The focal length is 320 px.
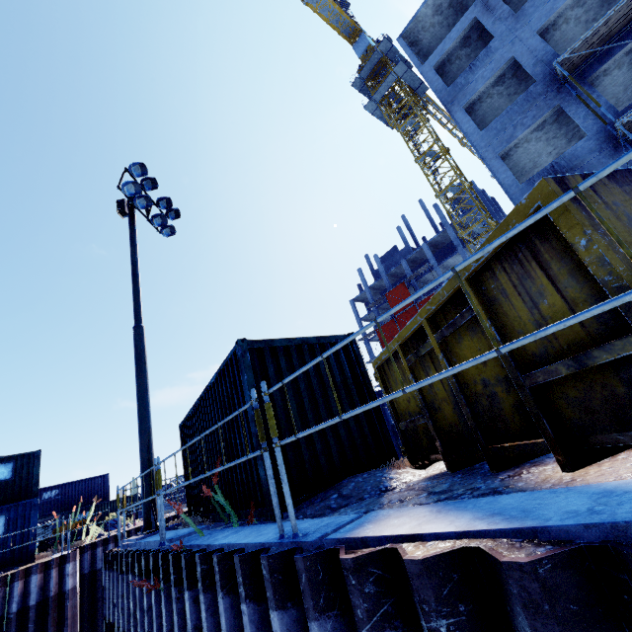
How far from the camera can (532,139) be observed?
55.0 feet

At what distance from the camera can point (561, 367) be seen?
2082 millimetres

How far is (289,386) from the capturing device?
5.24 m

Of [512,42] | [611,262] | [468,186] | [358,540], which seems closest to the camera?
[611,262]

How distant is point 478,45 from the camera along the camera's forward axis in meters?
19.6

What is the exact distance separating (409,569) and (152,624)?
5.43m

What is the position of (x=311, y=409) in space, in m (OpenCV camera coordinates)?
(-0.07, 1.55, 5.26)

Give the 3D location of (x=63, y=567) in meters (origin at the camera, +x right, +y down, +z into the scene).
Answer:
(-10.12, 10.08, 12.67)

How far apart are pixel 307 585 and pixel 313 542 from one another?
0.35 metres

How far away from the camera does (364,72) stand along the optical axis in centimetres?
3762

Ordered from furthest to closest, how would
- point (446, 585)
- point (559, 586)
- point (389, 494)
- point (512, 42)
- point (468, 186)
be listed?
point (468, 186)
point (512, 42)
point (389, 494)
point (446, 585)
point (559, 586)

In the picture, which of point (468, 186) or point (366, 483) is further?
point (468, 186)

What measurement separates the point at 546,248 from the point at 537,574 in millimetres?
1805

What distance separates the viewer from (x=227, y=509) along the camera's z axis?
15.4 ft

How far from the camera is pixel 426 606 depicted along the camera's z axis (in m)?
1.48

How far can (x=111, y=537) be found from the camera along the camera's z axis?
55.0 feet

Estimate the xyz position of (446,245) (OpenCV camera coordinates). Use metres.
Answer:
(19.75, -10.66, 47.69)

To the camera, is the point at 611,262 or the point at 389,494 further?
the point at 389,494

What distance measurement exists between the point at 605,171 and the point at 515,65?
74.0 feet

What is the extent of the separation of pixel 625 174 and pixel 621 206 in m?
0.37

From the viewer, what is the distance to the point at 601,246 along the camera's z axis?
1.73 metres

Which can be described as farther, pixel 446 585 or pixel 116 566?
pixel 116 566

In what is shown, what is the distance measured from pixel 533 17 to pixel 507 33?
3.84 feet
